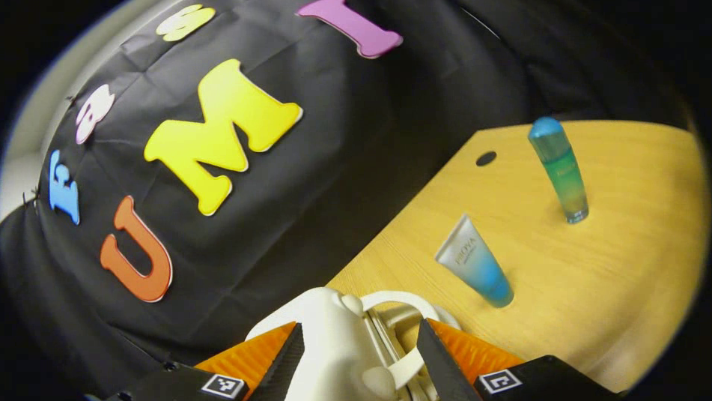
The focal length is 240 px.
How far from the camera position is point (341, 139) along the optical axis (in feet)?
1.526

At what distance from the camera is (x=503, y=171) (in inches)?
14.58

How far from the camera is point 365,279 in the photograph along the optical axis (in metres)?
0.427

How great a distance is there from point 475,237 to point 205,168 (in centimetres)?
50.8

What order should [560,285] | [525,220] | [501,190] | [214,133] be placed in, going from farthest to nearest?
[214,133] → [501,190] → [525,220] → [560,285]

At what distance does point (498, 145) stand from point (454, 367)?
1.656 feet

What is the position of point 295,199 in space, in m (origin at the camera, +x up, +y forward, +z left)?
(0.005, 0.467, 0.122)

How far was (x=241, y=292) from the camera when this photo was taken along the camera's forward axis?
1.552 feet

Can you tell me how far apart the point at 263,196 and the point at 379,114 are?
0.307m

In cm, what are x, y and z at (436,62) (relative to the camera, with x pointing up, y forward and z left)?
(38.7, 46.2, -18.7)

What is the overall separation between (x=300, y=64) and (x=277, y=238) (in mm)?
434

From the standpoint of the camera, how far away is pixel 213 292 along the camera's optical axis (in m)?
0.464

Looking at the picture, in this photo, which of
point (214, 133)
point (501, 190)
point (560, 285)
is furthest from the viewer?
point (214, 133)

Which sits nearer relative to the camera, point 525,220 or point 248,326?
point 525,220

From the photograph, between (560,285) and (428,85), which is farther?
(428,85)

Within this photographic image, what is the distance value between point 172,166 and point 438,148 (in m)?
0.606

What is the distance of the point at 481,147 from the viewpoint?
47.7 centimetres

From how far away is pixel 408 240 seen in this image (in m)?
0.430

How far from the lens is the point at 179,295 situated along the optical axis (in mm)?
451

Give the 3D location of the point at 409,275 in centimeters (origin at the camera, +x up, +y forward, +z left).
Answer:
(-13.4, 35.3, -8.6)

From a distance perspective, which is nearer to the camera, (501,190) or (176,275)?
(501,190)

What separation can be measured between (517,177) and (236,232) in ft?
1.822

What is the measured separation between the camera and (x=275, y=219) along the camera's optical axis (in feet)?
1.529
